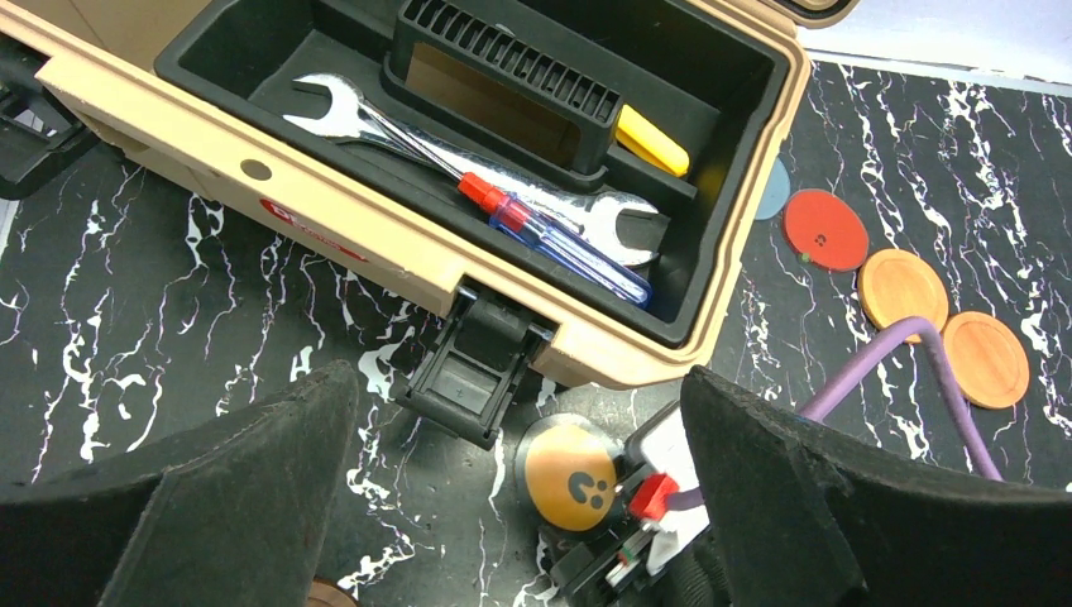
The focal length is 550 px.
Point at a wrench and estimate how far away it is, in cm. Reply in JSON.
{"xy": [589, 214], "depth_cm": 31.4}
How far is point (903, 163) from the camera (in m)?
0.550
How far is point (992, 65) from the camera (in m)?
0.612
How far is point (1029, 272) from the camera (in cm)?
53.8
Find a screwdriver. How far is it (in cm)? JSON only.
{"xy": [537, 230], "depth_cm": 29.2}
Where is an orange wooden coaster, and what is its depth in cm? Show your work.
Position in the image: (984, 348)
Edges: (969, 312), (1007, 406)
Span in the image = √((1007 - 969)² + (406 - 312)²) = 101 px
True span ≈ 8.7 cm
Depth = focal length · true span / span in the image = 550 · 8.7 / 101 = 47.4 cm
